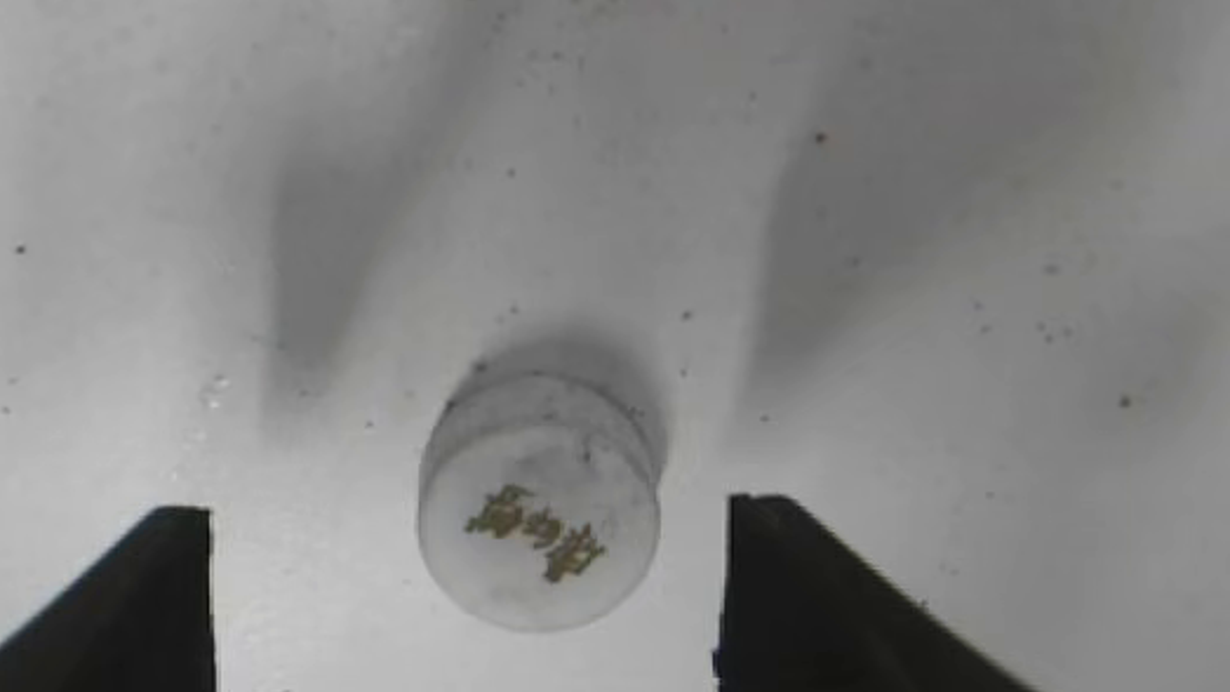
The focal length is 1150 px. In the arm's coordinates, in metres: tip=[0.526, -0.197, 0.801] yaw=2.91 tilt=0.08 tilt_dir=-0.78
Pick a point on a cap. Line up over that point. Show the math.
Cap: pixel (539, 502)
Where the gripper would land: (476, 530)
Gap right in the image ≈ 0.007 m
Gap up in the image ≈ 0.004 m
Image right, in the arm's axes = (cos(yaw), sin(yaw)) = (cos(2.91), sin(2.91)) = (-0.973, 0.230)
Image up, in the arm's axes = (-sin(yaw), cos(yaw)) = (-0.230, -0.973)
Move = gap right × image right + gap up × image up = 0.007 × (-0.973, 0.230) + 0.004 × (-0.230, -0.973) = (-0.008, -0.002) m
New position = tip + move = (0.526, -0.197) + (-0.008, -0.002) = (0.518, -0.199) m
Length of the move = √((-0.008)² + (-0.002)²) = 0.008 m
Lined up before moving (within 0.02 m)? 0.008 < 0.02, so yes
